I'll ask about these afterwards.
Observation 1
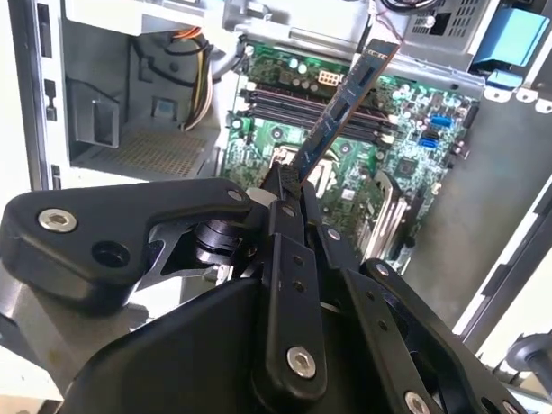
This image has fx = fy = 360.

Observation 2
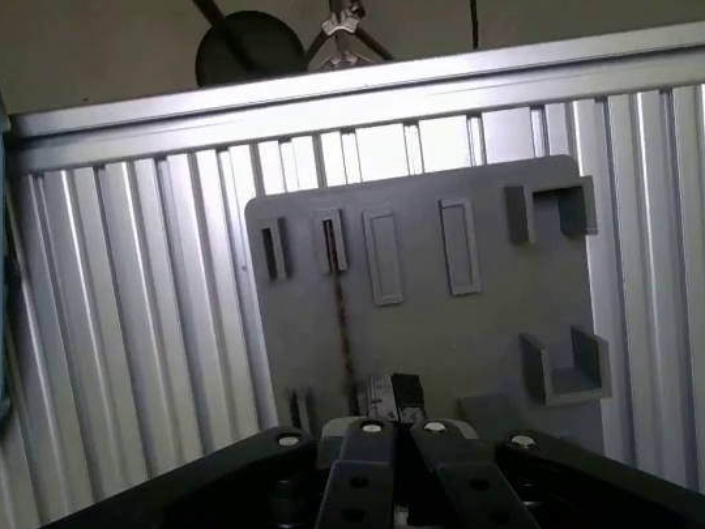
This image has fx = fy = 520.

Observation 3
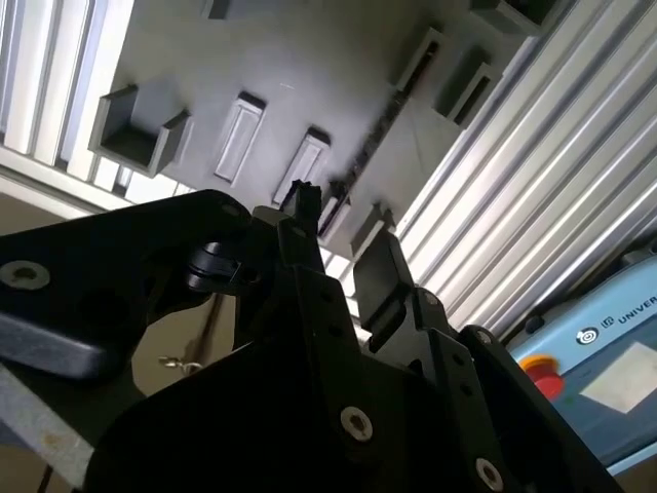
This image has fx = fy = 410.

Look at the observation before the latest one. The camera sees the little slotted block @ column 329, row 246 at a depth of 30 centimetres.
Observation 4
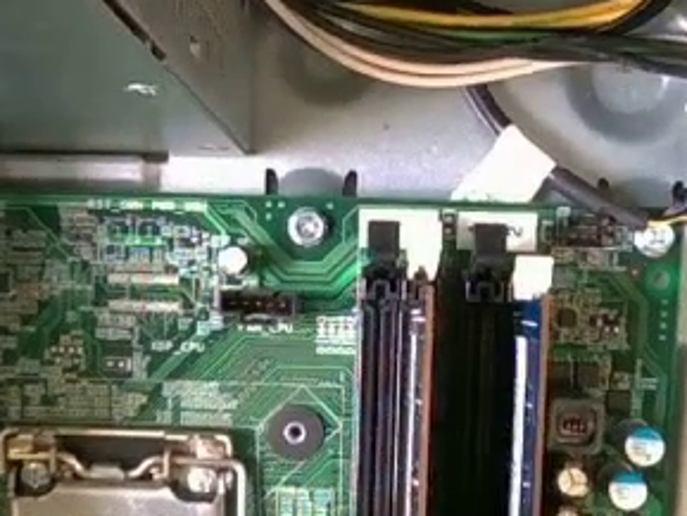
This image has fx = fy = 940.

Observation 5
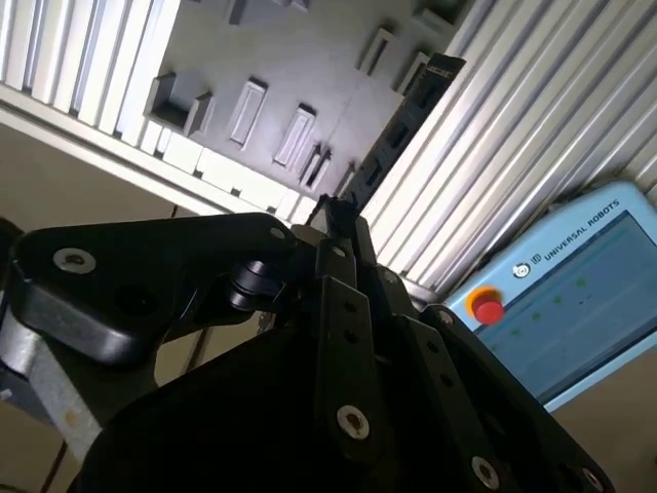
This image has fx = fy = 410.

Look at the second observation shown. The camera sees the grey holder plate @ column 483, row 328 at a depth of 32 centimetres.
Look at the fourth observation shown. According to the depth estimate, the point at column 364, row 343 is 19 centimetres from the camera.
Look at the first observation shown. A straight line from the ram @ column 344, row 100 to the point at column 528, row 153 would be 22 centimetres long.
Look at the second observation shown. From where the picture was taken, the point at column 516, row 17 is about 106 centimetres away.
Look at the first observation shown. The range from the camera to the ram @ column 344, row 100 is 15 centimetres.
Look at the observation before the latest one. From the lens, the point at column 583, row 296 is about 20 centimetres away.
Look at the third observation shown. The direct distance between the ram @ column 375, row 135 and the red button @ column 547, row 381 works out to 23 centimetres.
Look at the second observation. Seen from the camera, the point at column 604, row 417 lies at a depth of 34 centimetres.
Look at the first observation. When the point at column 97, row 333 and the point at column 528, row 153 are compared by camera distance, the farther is the point at column 528, row 153.
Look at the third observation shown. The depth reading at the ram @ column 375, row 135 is 26 centimetres.
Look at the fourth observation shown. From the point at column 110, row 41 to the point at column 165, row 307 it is 10 centimetres.
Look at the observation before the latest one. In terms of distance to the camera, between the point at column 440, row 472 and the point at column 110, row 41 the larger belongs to the point at column 440, row 472.
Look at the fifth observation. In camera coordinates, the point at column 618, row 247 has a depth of 39 centimetres.
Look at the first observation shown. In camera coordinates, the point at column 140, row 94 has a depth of 36 centimetres.
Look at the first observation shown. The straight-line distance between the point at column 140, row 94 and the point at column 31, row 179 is 17 centimetres.
